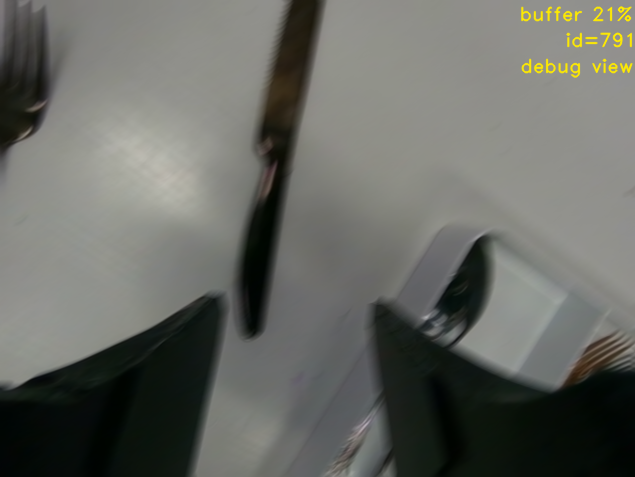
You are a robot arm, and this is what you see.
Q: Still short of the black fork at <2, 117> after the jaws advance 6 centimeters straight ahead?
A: Yes.
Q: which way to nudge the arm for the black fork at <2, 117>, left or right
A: left
